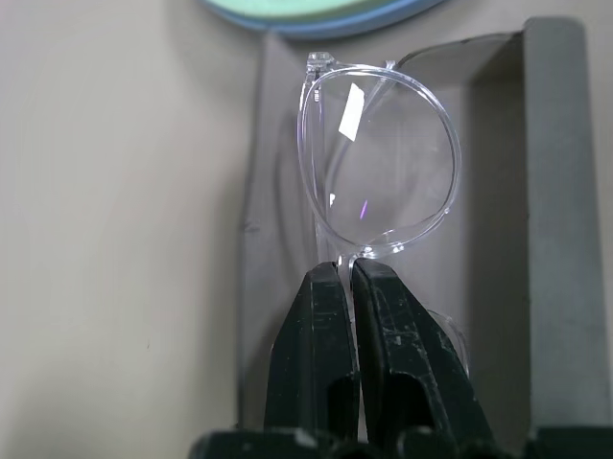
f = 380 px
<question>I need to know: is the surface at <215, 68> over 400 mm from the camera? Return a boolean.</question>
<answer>false</answer>
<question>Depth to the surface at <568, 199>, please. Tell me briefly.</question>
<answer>The depth is 98 mm.</answer>
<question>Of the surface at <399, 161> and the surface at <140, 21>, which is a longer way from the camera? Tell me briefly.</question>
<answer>I think the surface at <140, 21>.</answer>
